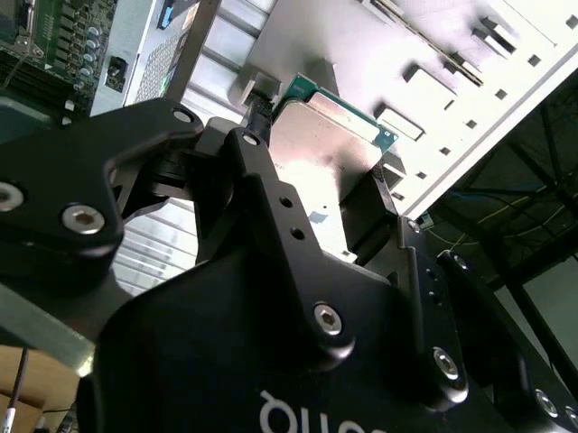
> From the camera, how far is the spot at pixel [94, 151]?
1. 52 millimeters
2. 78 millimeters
2. 78 millimeters
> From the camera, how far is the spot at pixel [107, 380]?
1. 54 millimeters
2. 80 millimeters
1. 54 millimeters
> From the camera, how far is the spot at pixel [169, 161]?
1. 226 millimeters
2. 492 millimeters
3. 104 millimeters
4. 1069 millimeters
3. 104 millimeters
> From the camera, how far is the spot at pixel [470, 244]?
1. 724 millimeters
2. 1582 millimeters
2. 1582 millimeters
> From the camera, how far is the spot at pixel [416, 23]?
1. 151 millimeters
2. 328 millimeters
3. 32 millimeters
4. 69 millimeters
2. 328 millimeters
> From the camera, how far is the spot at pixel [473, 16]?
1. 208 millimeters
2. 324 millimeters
2. 324 millimeters
